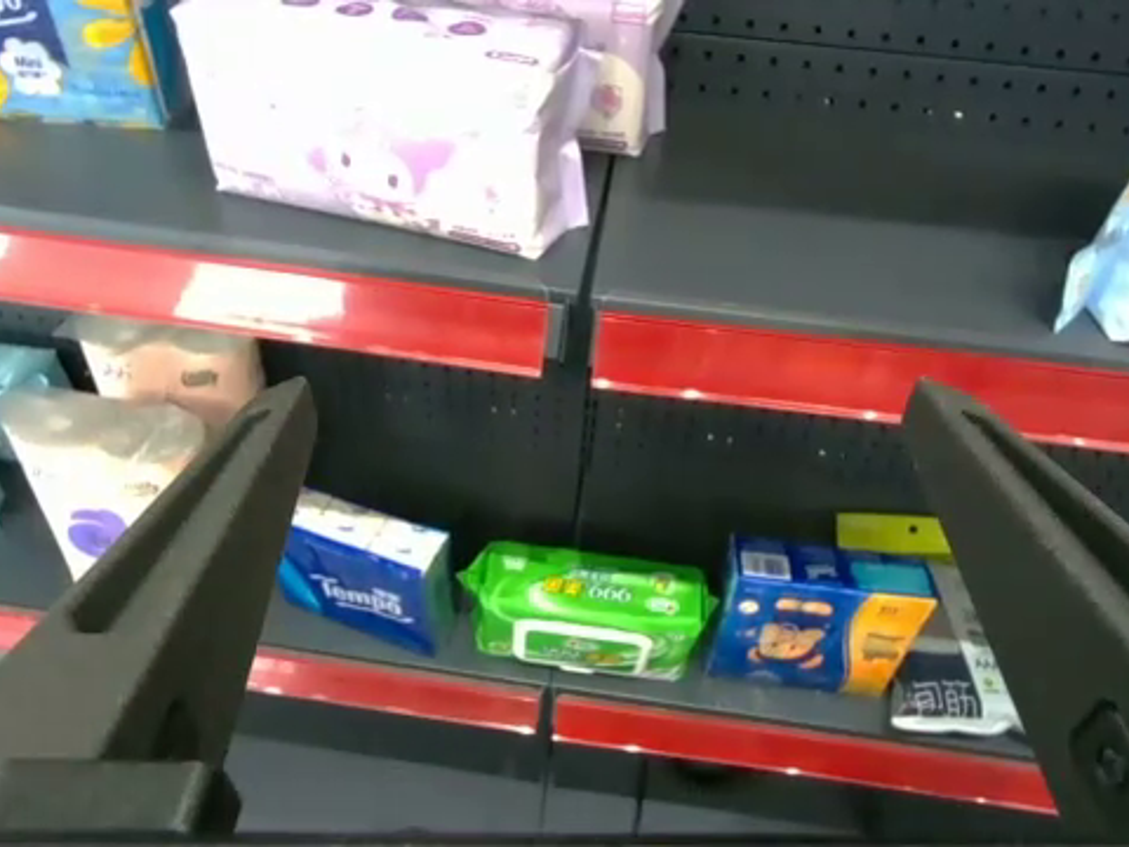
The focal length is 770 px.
**If you kept only the pixel columns with index above width / 2, would the blue box at pixel (826, 610) still be visible?**
yes

**If you stood in front of the camera, facing it, which way, left or right, would you turn your head to look straight at the blue box at pixel (826, 610)?**
left

